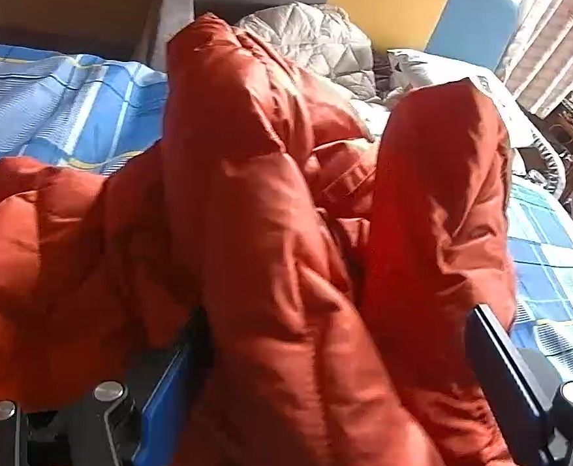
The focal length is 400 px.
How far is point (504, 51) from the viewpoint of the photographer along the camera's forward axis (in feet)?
4.011

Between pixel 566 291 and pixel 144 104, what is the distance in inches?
24.96

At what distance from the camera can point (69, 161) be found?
29.1 centimetres

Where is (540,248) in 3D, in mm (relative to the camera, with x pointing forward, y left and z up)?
(562, -408, -31)

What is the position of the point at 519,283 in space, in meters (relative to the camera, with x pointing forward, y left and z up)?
(0.468, -0.306, -0.072)

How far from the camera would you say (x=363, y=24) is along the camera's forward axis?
38.95 inches

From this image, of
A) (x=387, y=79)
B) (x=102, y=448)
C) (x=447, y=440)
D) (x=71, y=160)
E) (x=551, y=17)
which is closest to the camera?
(x=102, y=448)

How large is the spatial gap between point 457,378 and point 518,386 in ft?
0.169

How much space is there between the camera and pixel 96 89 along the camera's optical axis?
352 mm

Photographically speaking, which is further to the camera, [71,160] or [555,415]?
[71,160]

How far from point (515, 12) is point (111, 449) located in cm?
156.2

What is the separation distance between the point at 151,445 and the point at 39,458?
0.095ft

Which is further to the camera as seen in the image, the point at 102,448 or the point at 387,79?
the point at 387,79

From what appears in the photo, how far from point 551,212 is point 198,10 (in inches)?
36.15

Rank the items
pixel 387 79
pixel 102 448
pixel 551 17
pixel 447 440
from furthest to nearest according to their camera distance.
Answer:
1. pixel 551 17
2. pixel 387 79
3. pixel 447 440
4. pixel 102 448

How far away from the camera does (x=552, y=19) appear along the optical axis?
115.0 cm

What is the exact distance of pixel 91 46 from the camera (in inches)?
43.91

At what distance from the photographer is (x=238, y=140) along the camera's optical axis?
0.403 feet

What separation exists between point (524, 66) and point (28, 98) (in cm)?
167.1

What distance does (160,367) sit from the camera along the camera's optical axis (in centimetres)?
9.3

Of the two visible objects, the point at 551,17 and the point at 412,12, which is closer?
the point at 412,12

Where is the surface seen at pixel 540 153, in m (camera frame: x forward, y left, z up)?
(1.095, -0.812, 0.249)

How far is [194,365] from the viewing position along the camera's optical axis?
104mm
